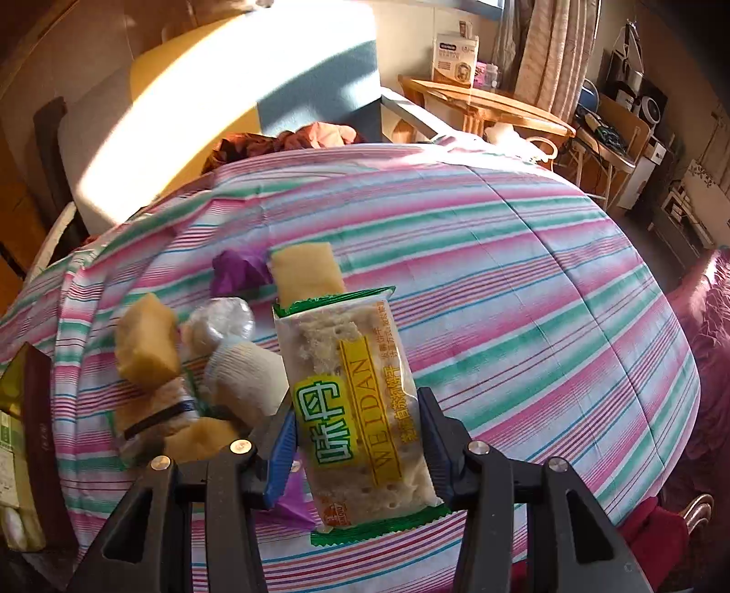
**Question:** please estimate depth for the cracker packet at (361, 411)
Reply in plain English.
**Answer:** About 100 millimeters.

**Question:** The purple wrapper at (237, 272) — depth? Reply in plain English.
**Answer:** It's roughly 237 millimeters from the lens.

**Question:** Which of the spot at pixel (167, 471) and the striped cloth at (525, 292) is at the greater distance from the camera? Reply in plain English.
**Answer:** That's the striped cloth at (525, 292).

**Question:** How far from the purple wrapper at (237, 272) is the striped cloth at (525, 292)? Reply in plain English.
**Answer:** Approximately 281 millimeters.

